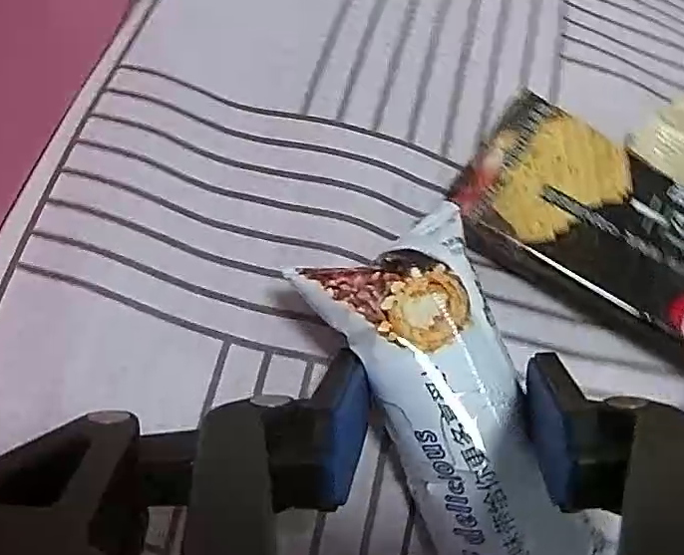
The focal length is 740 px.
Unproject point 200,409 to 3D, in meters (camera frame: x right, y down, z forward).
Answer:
(-0.033, 0.031, 0.172)

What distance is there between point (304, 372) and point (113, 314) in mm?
49

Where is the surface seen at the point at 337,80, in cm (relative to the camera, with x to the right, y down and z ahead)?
(-0.2, -6.0, 22.3)

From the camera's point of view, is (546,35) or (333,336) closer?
(333,336)

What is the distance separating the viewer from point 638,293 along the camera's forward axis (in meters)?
0.184

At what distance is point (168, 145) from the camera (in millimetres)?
202

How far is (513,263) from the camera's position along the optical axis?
0.634ft

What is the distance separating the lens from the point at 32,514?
0.232ft

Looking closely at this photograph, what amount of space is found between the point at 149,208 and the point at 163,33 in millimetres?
64

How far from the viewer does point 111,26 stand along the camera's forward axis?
0.211m

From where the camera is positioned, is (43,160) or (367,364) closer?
(367,364)

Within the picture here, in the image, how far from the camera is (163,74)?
8.41 inches

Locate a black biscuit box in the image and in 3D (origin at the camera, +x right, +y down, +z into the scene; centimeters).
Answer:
(642, 229), at (8.3, -1.2, 19.4)

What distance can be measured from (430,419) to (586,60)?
15.9 centimetres

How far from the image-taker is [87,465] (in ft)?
0.287

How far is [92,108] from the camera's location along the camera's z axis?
20.4 cm

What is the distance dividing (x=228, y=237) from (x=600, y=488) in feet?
0.386

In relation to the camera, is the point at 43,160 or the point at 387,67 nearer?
the point at 43,160
